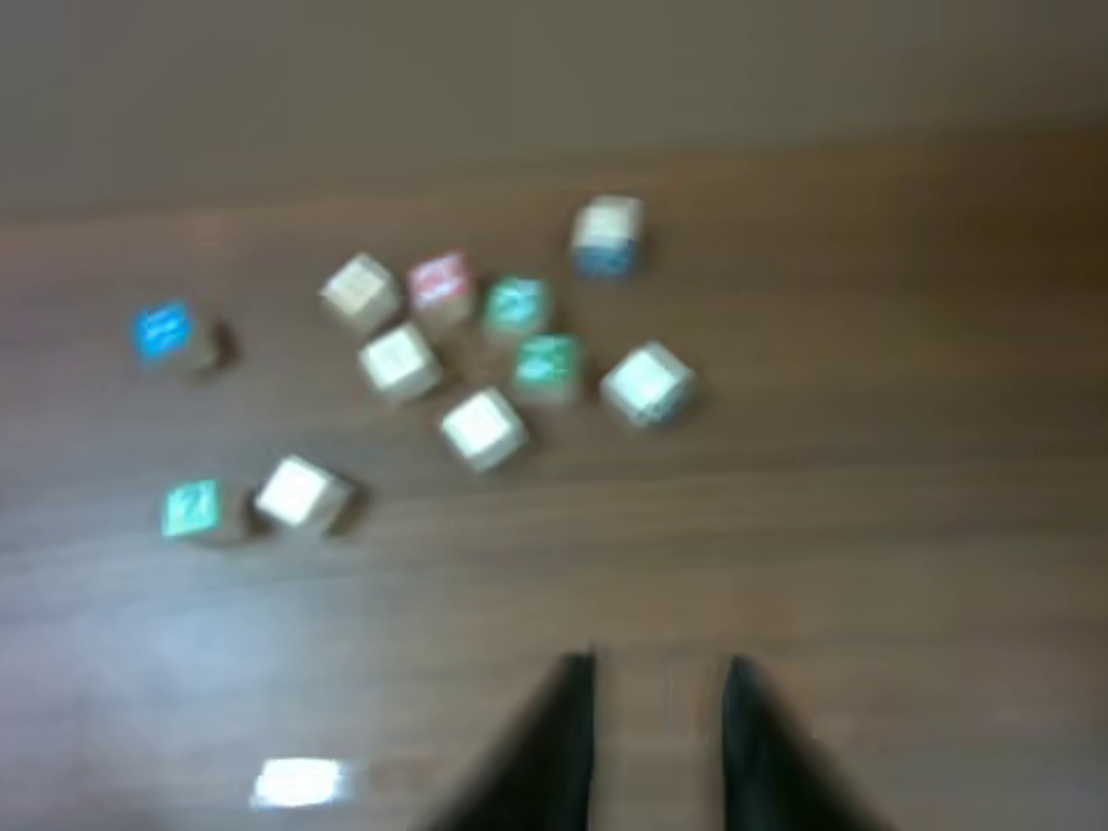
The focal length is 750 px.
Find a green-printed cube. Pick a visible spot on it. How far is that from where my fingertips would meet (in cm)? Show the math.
Where the fingertips would meet: at (656, 688), depth ≈ 9.5 cm
Green-printed cube: at (550, 356), depth ≈ 44.1 cm
Forward = object depth - fingertip depth = 44.1 - 9.5 = 34.6 cm
Right of the fingertips ≈ -6.3 cm
Down from the fingertips ≈ -6.8 cm
Distance = √(forward² + right² + down²) = √(34.6² + (-6.3)² + (-6.8)²) = 35.8 cm
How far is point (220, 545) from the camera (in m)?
0.431
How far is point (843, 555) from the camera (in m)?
0.423
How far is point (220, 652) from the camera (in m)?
0.410
